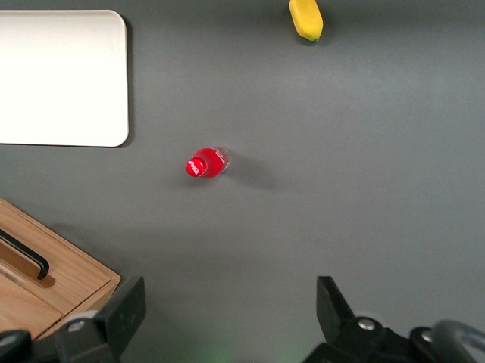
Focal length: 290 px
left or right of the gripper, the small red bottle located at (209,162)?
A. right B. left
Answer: B. left
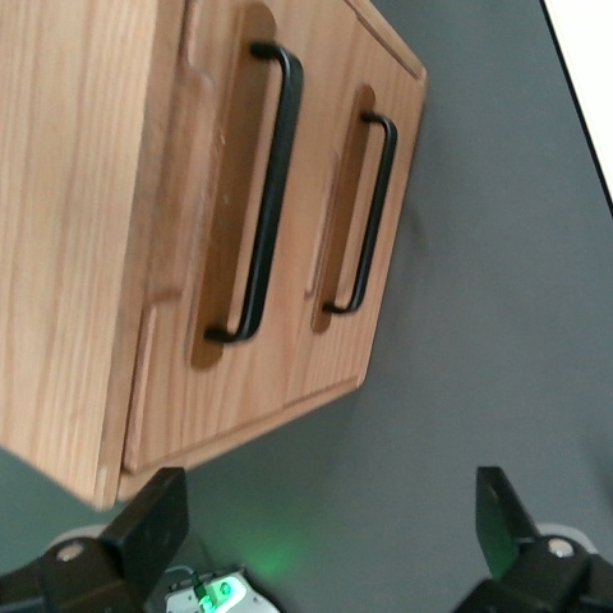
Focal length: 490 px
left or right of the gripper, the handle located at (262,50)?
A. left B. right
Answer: A. left
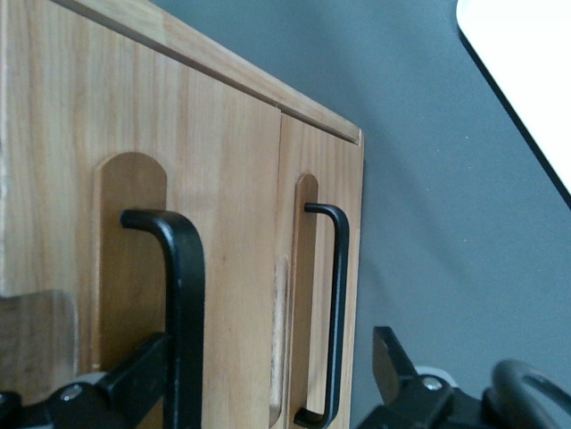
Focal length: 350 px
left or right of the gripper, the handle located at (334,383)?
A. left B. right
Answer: B. right
